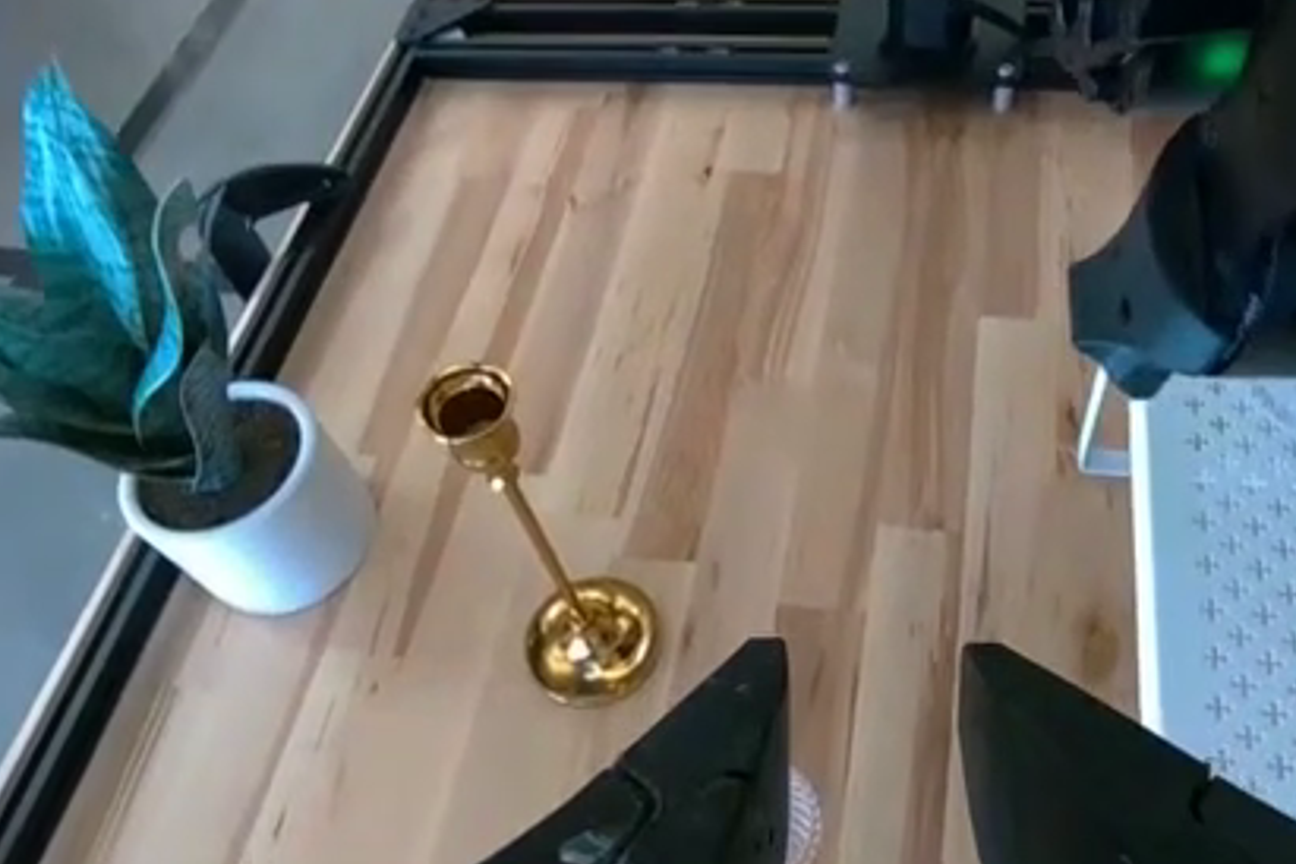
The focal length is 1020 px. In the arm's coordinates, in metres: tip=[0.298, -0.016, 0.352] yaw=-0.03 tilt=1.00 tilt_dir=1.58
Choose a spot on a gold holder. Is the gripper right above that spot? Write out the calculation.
Gold holder: pixel (591, 635)
Where the gripper would land: below the picture
Offset right in the picture ≈ -0.121 m
Offset up in the picture ≈ 0.207 m
Picture right, in the arm's axes = (cos(yaw), sin(yaw)) = (cos(-0.03), sin(-0.03)) = (1.000, -0.030)
Picture up, in the arm's axes = (-sin(yaw), cos(yaw)) = (0.030, 1.000)
Move = offset right × picture right + offset up × picture up = -0.121 × (1.000, -0.030) + 0.207 × (0.030, 1.000) = (-0.115, 0.211) m
Goal = tip + move = (0.298, -0.016) + (-0.115, 0.211) = (0.183, 0.195) m
Length of the move = √((-0.115)² + 0.211²) = 0.240 m
Lined up (within 0.02 m)? 0.240 ≥ 0.02, so no
